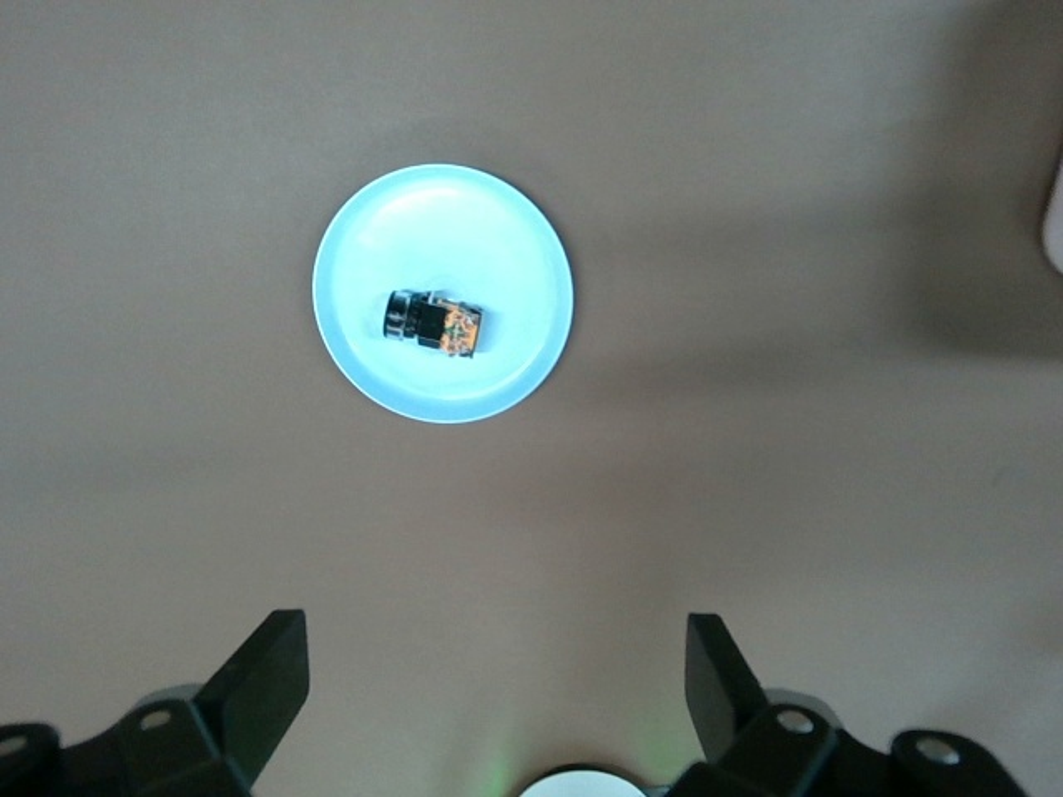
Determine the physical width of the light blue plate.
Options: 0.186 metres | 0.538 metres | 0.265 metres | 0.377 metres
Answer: 0.186 metres
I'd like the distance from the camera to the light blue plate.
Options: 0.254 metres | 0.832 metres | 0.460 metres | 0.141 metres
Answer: 0.460 metres
